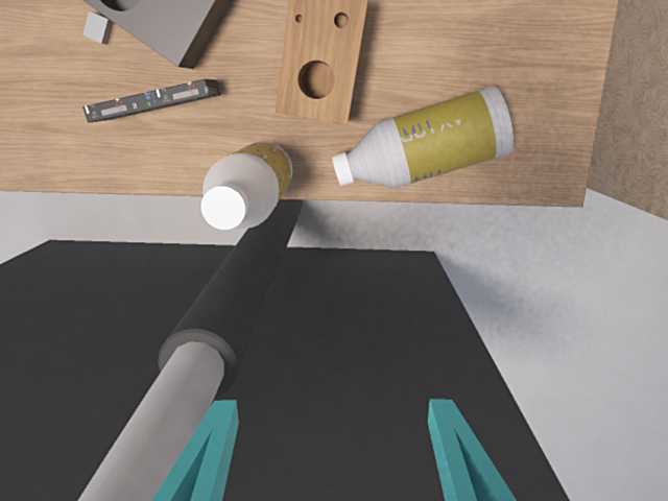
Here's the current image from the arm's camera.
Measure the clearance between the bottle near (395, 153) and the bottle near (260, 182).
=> 1.7 in
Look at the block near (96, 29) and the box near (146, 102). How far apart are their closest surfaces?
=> 2.1 in
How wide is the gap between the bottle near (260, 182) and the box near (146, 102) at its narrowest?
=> 2.1 in
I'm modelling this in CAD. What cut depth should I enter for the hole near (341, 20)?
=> 0.7 in
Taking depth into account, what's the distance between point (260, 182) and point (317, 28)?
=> 5.7 in
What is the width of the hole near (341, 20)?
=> 0.5 in
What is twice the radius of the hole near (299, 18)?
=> 0.3 in
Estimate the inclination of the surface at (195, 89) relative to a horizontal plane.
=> 0 deg
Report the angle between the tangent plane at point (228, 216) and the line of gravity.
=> 90 deg
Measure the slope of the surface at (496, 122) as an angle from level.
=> 7 deg
